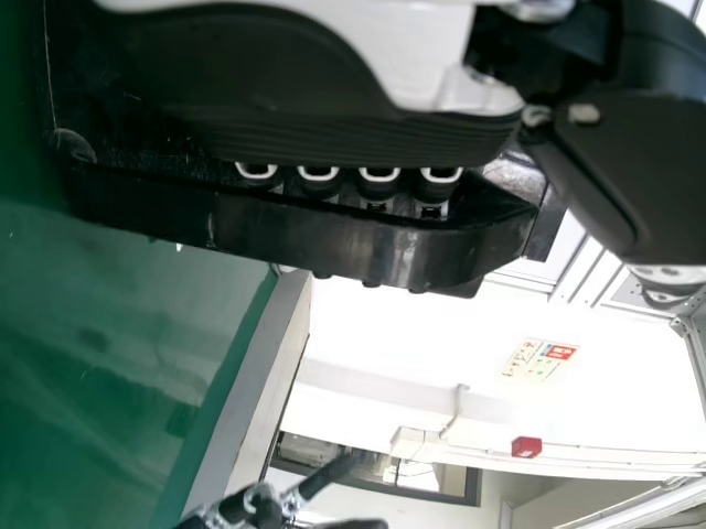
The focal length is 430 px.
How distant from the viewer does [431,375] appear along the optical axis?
1067mm

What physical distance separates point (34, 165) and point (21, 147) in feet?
0.04

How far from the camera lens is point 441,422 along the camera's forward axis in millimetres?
1114

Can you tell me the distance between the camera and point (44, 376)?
199 millimetres

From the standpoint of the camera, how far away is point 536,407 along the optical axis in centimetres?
107.0

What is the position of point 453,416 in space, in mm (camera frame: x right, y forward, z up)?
(249, 1078, -438)

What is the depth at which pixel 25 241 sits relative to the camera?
170 mm

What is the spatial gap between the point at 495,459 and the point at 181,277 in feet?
3.91

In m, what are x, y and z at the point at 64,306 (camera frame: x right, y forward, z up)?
(-0.172, 0.211, -0.031)

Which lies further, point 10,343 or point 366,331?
point 366,331

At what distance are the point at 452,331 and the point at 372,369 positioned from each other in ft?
0.96

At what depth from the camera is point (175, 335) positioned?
376 mm

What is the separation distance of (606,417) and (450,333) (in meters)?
0.59

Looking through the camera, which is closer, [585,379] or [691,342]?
[691,342]

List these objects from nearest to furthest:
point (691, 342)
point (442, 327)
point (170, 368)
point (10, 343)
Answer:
point (10, 343), point (170, 368), point (691, 342), point (442, 327)

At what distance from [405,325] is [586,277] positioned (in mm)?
414

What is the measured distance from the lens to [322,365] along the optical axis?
1.14m

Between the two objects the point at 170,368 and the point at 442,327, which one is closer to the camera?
the point at 170,368

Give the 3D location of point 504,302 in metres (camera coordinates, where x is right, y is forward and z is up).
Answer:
(0.280, 0.802, -0.097)

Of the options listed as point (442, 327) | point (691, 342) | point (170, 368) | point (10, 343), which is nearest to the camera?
point (10, 343)

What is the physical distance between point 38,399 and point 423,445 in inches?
45.22

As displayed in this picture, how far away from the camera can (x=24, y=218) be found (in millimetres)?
167

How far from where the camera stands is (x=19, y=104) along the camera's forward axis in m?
0.14
